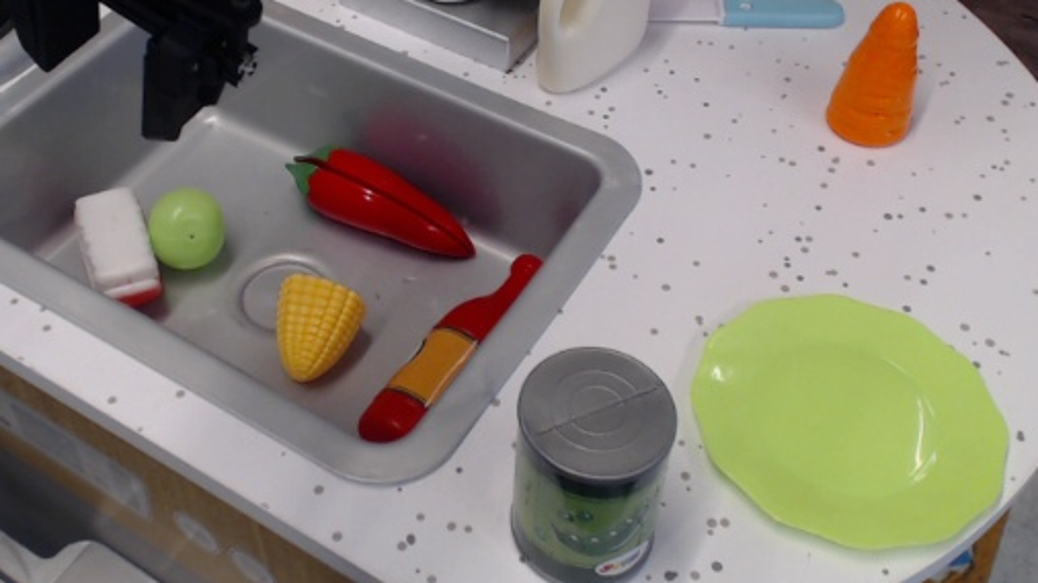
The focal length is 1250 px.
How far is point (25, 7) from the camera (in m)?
0.386
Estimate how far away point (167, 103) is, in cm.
37.6
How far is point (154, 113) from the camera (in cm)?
38.4
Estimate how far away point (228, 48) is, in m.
0.362
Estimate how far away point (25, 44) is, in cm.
40.2
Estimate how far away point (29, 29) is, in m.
0.394
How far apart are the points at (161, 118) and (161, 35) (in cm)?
3.4
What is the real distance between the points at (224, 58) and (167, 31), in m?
0.018
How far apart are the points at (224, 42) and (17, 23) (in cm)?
7.9
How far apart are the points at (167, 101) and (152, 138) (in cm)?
2.4
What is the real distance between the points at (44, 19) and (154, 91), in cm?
5.2
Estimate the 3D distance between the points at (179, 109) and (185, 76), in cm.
1.6
